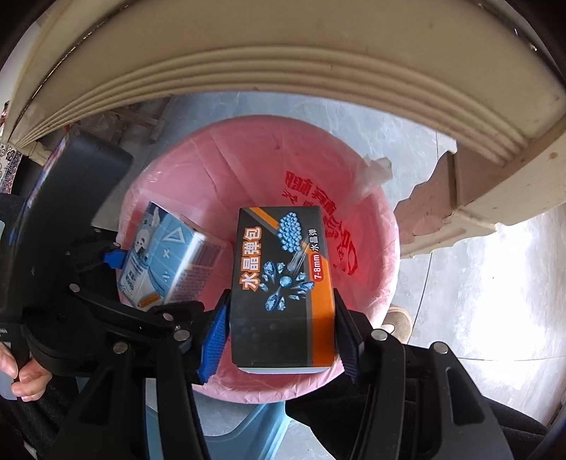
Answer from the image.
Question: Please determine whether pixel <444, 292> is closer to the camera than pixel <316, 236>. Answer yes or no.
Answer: no

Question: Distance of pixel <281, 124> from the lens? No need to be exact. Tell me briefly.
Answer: Maybe 0.18 m.

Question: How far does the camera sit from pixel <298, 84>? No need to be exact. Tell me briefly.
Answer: About 0.09 m from the camera.

